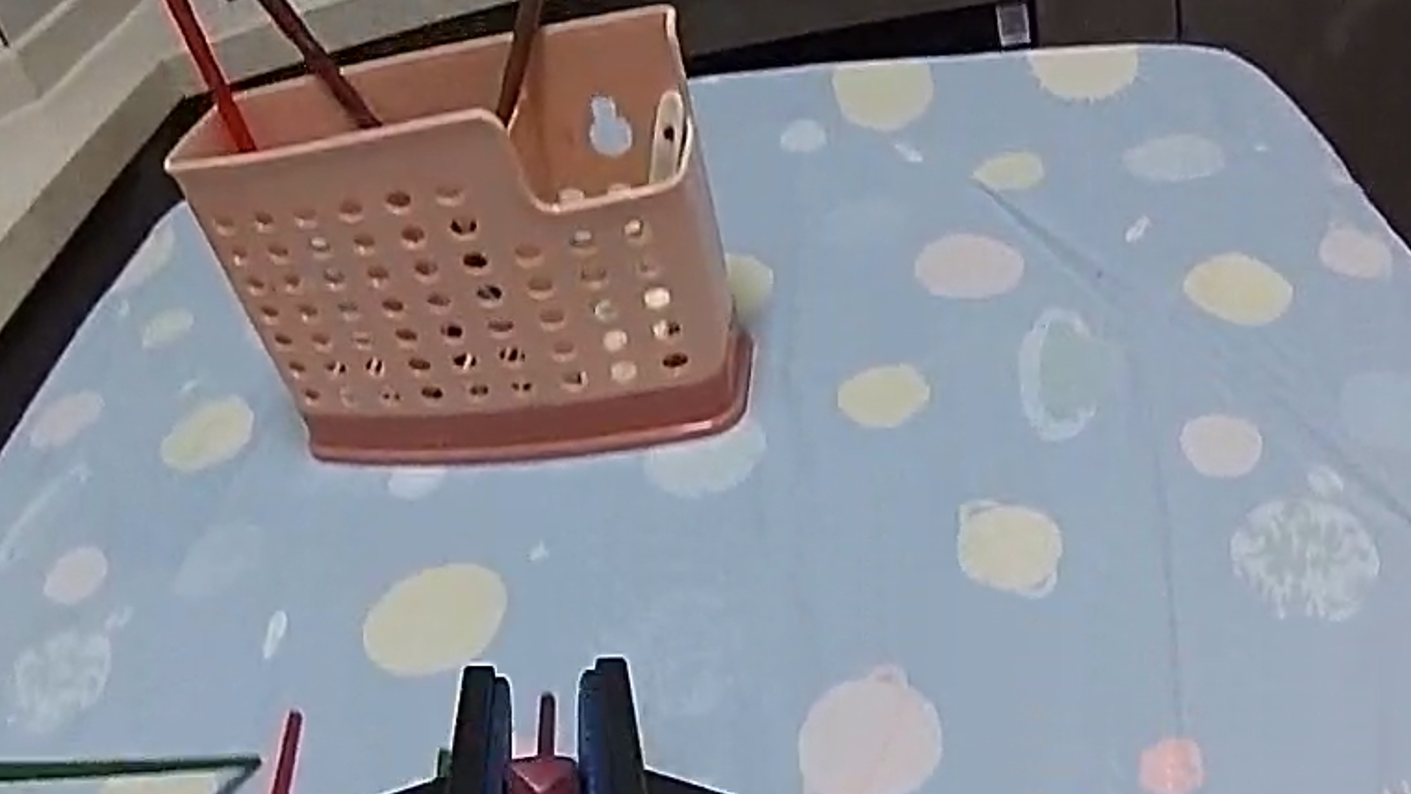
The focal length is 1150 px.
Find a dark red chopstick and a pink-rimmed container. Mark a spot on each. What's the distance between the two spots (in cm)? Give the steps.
Dark red chopstick: pixel (217, 82), depth ≈ 43.2 cm
Pink-rimmed container: pixel (453, 284), depth ≈ 39.9 cm
Offset across the image ≈ 13.2 cm
Depth offset = 43.2 - 39.9 = 3.3 cm
Distance = √(offset across the image² + depth offset²) = √(13.2² + 3.3²) = 13.6 cm
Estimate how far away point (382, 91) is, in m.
0.422
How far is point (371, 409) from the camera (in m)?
0.454
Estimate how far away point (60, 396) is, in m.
0.599
